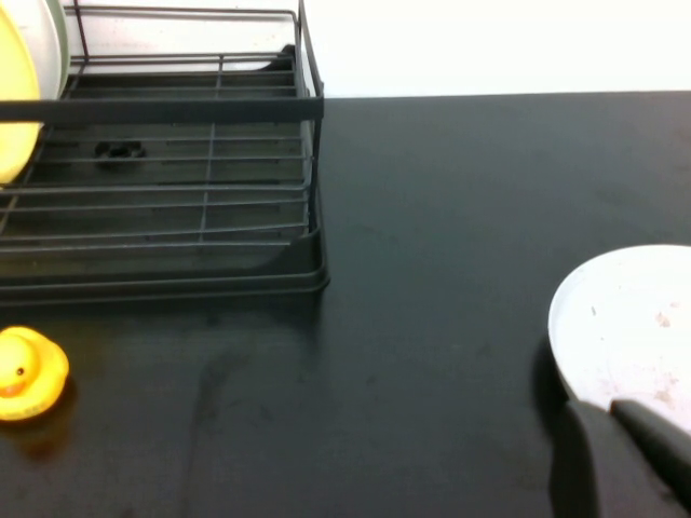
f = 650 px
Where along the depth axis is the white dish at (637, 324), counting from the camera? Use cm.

42.7 cm

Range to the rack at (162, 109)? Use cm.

35.6 cm

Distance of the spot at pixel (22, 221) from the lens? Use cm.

47.3 cm

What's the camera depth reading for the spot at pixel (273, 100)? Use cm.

36.9 cm

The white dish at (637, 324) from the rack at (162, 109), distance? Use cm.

32.0 cm

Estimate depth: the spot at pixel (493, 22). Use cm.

68.1 cm

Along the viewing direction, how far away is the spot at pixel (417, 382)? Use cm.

39.0 cm

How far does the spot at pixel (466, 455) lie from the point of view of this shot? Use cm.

35.6 cm

